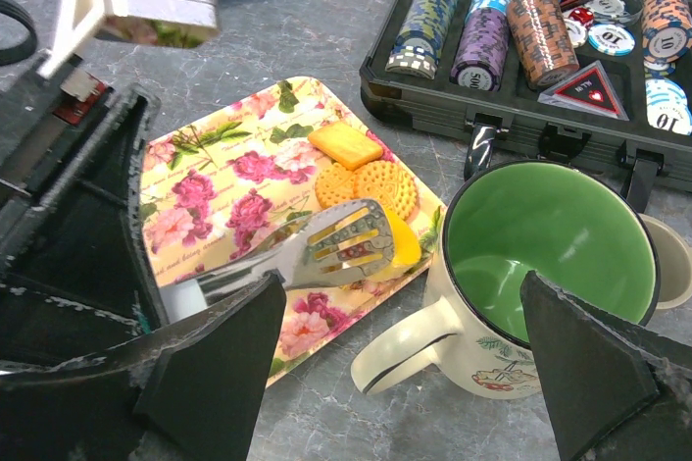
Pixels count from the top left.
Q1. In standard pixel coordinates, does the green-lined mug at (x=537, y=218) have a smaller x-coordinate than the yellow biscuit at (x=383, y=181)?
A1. no

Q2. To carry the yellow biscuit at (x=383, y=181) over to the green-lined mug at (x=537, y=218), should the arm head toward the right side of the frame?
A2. yes

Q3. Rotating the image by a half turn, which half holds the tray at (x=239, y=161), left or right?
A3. right

